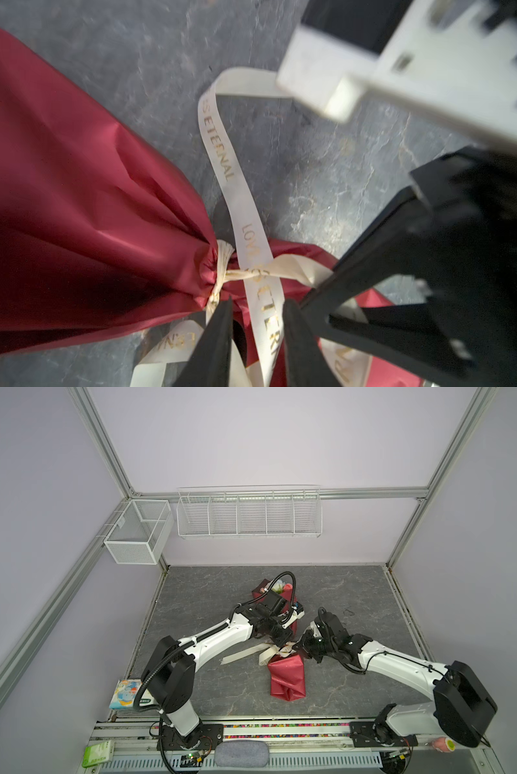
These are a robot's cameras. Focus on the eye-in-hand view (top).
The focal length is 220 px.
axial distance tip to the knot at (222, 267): 61mm.
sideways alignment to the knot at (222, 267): Left by 21mm.
